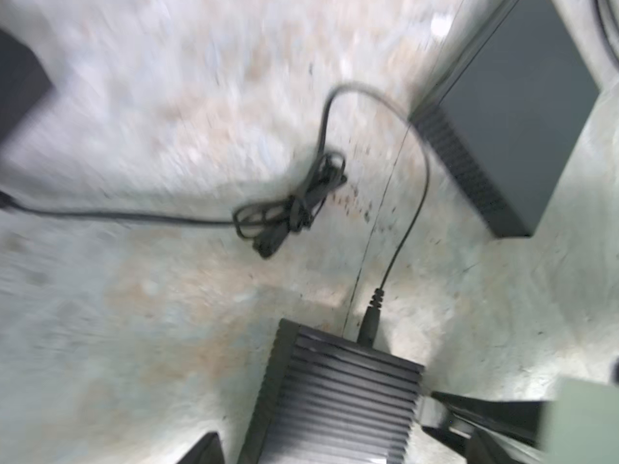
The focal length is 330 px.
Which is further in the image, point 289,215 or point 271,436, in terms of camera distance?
point 289,215

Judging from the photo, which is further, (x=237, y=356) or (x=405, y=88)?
(x=405, y=88)

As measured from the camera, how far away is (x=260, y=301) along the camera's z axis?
151 mm

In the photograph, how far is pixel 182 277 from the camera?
0.142 meters

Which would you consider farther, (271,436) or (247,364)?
(247,364)

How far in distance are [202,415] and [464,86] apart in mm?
206

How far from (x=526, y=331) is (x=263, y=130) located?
213 millimetres

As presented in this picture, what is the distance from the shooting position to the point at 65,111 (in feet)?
0.451

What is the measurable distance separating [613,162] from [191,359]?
0.389 m

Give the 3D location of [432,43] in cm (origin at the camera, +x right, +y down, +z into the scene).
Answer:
(8.2, -11.6, 21.7)

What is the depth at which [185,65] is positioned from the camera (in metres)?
0.156

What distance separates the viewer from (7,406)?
11.7 centimetres

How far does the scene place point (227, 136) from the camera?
0.517ft

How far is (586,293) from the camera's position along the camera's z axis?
0.808 ft

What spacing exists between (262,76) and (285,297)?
101 millimetres

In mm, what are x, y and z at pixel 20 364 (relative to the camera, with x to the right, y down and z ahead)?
(-97, 42, 120)

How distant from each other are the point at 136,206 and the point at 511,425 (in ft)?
0.586

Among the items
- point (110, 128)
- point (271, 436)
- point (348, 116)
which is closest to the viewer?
point (271, 436)

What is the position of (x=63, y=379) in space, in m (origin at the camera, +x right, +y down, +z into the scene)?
(-0.086, 0.049, 0.123)

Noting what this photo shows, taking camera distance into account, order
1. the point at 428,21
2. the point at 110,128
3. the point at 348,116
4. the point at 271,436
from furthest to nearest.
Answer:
the point at 428,21, the point at 348,116, the point at 110,128, the point at 271,436

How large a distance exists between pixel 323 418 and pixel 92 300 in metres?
0.096

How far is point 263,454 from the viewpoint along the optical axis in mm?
116

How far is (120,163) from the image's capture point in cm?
14.1
